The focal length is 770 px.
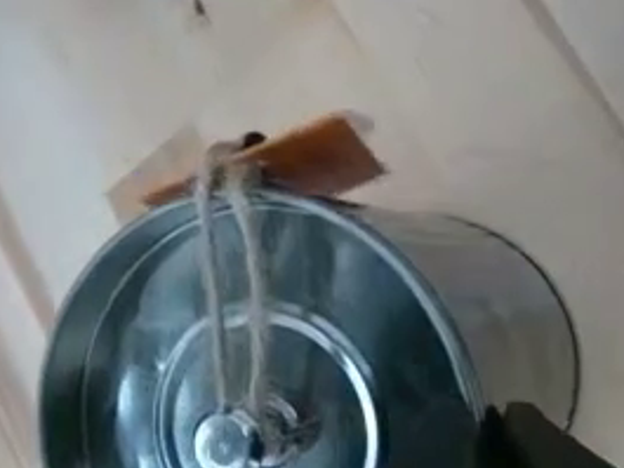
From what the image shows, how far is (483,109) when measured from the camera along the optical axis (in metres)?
0.189

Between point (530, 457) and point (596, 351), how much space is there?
10.2cm

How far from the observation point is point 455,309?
111 mm

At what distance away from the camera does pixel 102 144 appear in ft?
0.791

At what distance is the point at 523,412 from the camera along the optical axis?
96 millimetres

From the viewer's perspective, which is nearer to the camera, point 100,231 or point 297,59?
point 297,59

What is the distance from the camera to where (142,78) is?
9.25 inches

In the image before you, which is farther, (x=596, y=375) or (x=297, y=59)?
(x=297, y=59)

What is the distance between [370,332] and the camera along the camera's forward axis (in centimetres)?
11.6

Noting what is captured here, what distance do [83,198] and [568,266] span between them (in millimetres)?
146

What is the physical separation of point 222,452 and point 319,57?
0.399ft

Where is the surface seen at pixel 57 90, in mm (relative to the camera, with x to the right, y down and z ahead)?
(-76, -43, 249)

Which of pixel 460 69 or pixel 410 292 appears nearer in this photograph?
pixel 410 292

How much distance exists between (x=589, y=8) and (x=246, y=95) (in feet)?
0.307

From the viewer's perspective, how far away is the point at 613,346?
0.171 meters

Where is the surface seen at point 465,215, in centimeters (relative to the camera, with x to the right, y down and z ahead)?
(3.8, -0.5, 19.0)

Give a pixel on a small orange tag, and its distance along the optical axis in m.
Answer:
(283, 156), 0.125 m

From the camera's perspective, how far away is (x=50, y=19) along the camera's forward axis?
0.822ft
